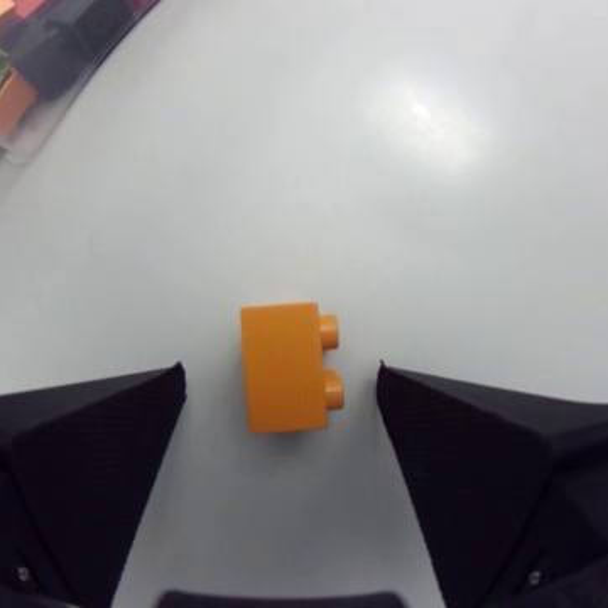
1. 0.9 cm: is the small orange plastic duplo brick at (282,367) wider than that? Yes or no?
Yes
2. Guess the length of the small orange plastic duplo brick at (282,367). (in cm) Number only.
3.2
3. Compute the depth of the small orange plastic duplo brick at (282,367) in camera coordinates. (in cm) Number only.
9.1
